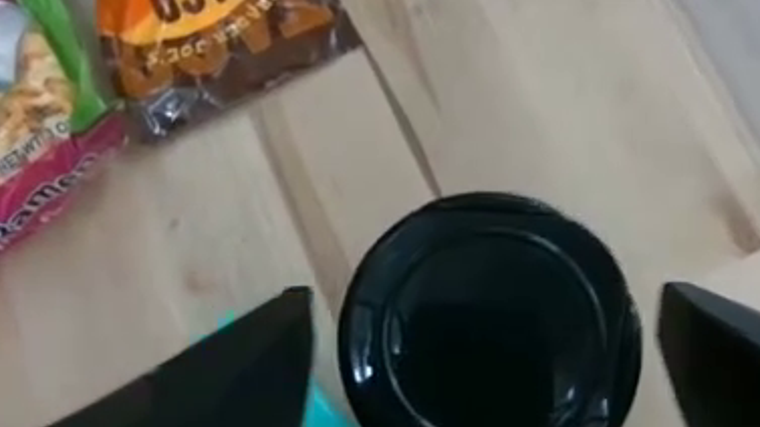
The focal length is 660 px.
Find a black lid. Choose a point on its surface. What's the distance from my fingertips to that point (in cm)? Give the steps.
Where the fingertips would meet: pixel (504, 322), depth ≈ 10.9 cm
Black lid: pixel (490, 341), depth ≈ 9.4 cm
Ahead = object depth - fingertip depth = 9.4 - 10.9 = -1.5 cm
Right of the fingertips ≈ -0.3 cm
Down from the fingertips ≈ 0.0 cm
Total distance = √(ahead² + right² + down²) = √((-1.5)² + (-0.3)² + 0.0²) = 1.5 cm
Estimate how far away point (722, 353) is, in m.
0.095
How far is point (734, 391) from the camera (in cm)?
9.2
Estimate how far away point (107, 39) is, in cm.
21.6
